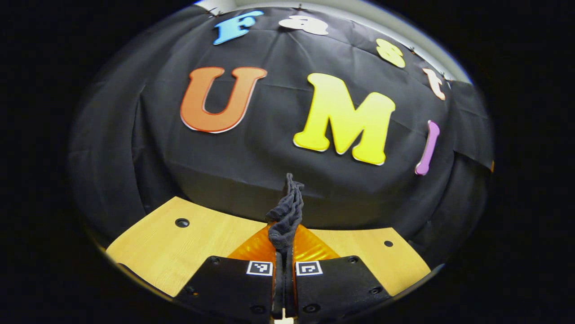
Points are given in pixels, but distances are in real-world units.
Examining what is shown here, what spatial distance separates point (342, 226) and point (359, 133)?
0.451 m

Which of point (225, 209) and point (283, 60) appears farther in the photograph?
point (225, 209)

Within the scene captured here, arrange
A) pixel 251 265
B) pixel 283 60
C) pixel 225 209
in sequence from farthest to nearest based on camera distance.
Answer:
pixel 225 209 → pixel 283 60 → pixel 251 265

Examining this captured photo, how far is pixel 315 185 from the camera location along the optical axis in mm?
469

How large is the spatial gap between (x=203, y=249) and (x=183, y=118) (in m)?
0.511

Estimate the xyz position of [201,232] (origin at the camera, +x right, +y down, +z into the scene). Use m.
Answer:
(-0.278, 0.253, 0.366)

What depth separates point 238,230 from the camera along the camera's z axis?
1.451ft

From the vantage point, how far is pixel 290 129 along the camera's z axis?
423mm

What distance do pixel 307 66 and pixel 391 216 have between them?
2.849ft

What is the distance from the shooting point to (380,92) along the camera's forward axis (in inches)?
15.86

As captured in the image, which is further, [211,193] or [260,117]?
[211,193]

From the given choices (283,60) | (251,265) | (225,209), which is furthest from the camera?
(225,209)

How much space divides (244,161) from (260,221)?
0.927ft

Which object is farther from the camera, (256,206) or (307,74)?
(256,206)

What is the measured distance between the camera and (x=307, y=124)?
0.419m

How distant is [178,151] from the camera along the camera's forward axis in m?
0.435

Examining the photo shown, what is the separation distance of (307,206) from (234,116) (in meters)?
0.432

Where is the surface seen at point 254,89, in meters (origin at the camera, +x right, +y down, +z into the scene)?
(-0.102, -0.278, 0.402)

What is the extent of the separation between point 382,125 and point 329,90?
0.781 feet

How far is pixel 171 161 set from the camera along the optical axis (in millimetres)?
443

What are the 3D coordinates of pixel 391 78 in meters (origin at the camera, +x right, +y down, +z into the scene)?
(0.468, -0.436, 0.393)

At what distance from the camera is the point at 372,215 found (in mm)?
549

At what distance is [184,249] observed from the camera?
0.264 m
